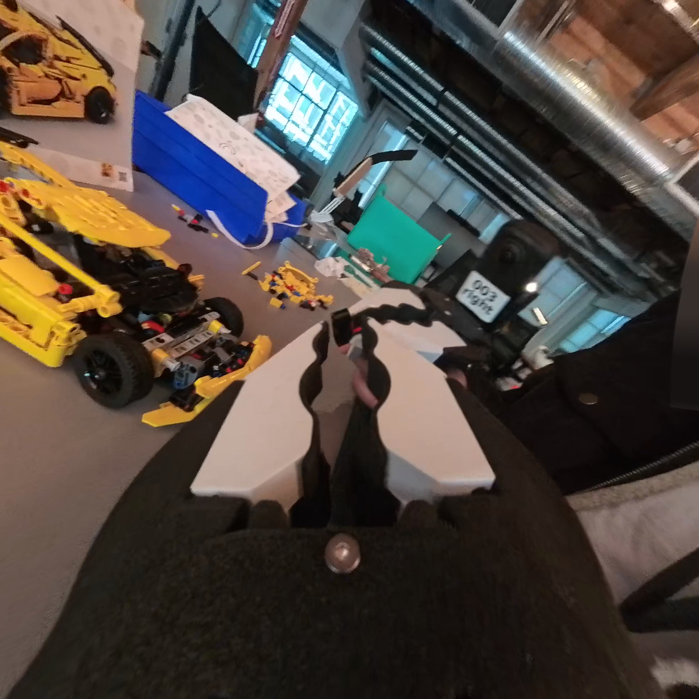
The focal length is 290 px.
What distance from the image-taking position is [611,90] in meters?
3.06

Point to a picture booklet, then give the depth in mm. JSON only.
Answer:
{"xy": [75, 75], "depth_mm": 309}

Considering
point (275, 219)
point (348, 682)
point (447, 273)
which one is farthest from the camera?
point (447, 273)

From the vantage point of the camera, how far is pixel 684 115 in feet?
9.70

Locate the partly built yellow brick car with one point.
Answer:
(94, 272)

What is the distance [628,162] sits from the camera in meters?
2.82

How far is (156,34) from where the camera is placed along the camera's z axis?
332.9cm

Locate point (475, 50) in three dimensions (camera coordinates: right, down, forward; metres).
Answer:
(1.220, -2.892, 2.835)

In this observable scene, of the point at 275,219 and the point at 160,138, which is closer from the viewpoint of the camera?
the point at 160,138

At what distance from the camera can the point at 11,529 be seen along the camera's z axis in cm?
11.4

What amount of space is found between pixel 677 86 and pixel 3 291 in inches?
170.65

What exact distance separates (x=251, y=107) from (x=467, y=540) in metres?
1.89

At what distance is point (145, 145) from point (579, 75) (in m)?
3.83

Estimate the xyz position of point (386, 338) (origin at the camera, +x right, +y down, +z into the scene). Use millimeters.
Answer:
(15, -5, 117)

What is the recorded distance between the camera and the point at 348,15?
4312mm

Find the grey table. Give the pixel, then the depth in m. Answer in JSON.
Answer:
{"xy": [57, 435], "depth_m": 0.146}

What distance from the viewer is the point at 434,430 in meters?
0.08

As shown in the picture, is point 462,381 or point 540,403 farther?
point 540,403

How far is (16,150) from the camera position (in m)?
0.22

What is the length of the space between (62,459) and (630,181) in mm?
4500
